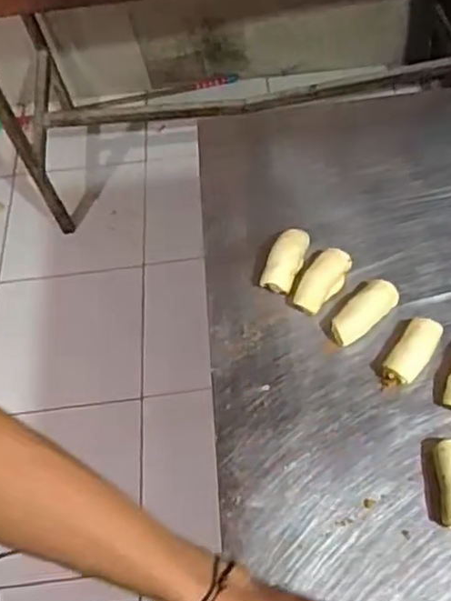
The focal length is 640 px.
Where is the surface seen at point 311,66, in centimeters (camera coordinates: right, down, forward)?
(30.4, -80.4, 224.9)

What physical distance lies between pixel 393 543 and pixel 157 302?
1.294m

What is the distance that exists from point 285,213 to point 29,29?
4.899ft

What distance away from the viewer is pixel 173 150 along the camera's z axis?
2.074 metres

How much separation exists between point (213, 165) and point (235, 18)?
1488mm

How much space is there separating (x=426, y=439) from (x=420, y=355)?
8.5 centimetres

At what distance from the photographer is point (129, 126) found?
2180mm

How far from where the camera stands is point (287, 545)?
575 millimetres

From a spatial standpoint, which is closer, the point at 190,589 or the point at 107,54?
the point at 190,589

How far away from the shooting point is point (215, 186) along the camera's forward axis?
804 millimetres

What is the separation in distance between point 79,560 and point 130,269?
1458 millimetres

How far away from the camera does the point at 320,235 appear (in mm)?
771

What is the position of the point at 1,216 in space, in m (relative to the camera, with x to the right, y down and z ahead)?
(-0.690, -0.256, 2.125)

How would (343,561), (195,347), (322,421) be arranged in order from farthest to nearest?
(195,347) → (322,421) → (343,561)

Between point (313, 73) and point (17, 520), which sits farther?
point (313, 73)

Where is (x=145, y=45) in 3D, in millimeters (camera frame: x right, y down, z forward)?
(-236, -783, 2075)

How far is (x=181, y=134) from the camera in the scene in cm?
213.4

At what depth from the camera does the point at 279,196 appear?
810 millimetres

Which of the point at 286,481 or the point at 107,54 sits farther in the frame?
the point at 107,54

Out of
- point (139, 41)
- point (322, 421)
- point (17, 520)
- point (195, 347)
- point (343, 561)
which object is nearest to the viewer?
point (17, 520)

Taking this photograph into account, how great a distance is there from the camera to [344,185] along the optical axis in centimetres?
81.0

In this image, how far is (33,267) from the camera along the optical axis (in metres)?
1.923

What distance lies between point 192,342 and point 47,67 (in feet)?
3.250
